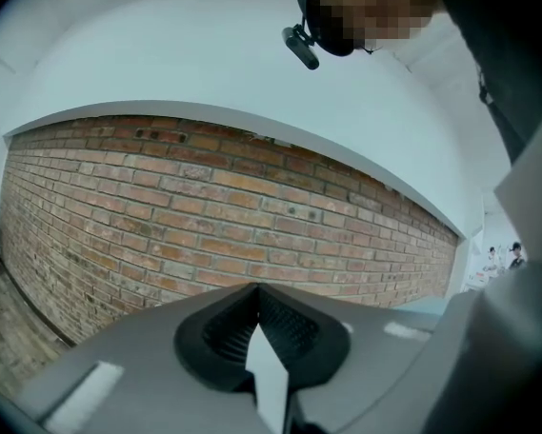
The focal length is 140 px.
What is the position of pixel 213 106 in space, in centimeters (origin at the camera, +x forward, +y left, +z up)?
(31.5, 15.1, 30.6)

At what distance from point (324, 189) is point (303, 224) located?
16.3 cm

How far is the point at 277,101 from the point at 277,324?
492 mm

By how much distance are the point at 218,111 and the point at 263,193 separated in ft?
0.97

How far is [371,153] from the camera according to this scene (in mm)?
440

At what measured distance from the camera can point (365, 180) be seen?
0.60 m

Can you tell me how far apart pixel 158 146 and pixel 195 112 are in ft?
0.64

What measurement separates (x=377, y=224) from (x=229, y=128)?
0.78 meters

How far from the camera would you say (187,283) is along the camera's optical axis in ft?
1.40

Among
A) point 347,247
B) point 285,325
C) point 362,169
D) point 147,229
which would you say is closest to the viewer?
point 285,325

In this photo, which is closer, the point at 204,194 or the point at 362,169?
the point at 204,194

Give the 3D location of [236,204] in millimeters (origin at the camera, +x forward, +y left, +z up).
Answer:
(470, 115, 44)

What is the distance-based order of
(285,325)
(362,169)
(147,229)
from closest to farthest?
(285,325) → (147,229) → (362,169)

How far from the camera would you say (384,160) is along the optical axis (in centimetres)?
45.8

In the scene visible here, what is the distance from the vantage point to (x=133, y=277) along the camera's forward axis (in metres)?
0.37

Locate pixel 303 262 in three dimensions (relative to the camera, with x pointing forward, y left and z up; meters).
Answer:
(0.531, -0.125, -0.173)

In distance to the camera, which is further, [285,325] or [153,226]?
[153,226]

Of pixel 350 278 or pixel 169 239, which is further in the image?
pixel 350 278

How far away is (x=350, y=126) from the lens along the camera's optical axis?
1.365 ft

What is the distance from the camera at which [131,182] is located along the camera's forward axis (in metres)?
0.38

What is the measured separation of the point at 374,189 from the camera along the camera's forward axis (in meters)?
0.62

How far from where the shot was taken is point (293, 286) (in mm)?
522

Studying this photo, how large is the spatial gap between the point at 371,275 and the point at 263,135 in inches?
32.28
